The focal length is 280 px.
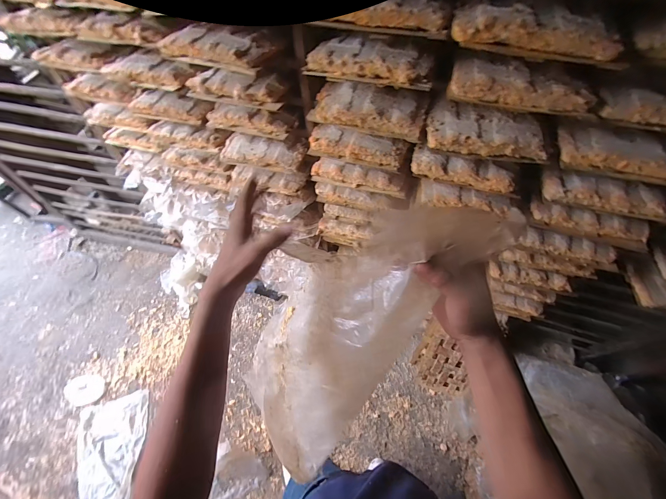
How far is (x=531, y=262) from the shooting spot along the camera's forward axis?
2.552 feet

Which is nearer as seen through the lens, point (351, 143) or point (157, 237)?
point (351, 143)

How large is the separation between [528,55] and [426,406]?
1300 mm

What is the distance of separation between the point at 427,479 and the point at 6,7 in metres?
1.963

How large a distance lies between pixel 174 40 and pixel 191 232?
2.806 ft

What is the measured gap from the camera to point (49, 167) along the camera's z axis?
5.155 ft

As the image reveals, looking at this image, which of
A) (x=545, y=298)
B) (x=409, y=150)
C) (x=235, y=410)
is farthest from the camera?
(x=235, y=410)

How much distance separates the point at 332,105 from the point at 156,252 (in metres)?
1.689

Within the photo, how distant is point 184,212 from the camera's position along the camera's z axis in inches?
44.39

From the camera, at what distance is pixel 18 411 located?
52.34 inches

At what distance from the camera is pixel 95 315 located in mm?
1591

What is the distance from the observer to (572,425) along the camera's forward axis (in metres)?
0.995

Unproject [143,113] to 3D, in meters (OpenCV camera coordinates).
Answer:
(-0.522, -0.374, 0.784)

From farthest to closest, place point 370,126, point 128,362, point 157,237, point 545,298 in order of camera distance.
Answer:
point 157,237
point 128,362
point 545,298
point 370,126

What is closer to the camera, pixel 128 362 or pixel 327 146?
pixel 327 146

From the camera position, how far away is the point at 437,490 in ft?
3.558

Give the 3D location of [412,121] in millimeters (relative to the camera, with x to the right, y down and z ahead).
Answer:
(159, -257, 570)

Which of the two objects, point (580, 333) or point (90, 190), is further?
point (90, 190)

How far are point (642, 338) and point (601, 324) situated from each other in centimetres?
10.9

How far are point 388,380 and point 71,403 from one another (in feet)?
4.855

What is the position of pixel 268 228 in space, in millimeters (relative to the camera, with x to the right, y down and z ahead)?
(-236, -79, 1040)

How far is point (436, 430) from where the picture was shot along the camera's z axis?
3.951 ft

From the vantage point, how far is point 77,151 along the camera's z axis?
1678mm
